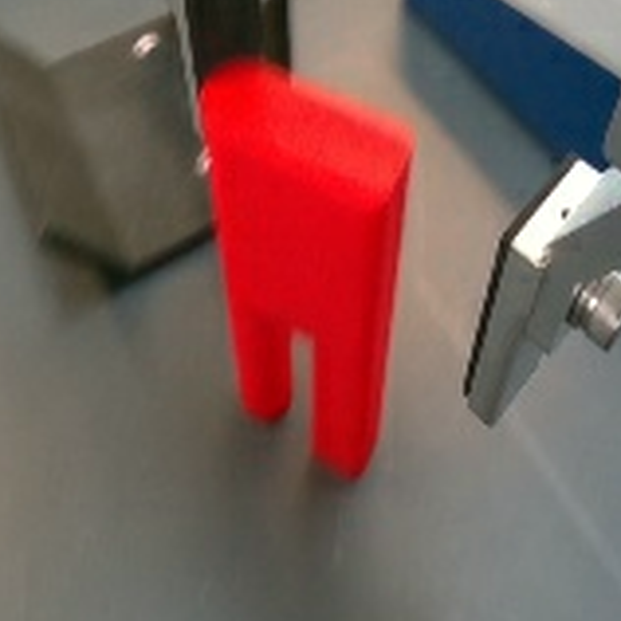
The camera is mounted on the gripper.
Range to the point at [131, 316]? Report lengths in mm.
247 mm
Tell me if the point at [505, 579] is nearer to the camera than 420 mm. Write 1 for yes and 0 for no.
1
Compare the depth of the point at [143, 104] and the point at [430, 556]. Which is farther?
the point at [143, 104]
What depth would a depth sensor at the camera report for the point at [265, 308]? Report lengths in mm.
181 mm
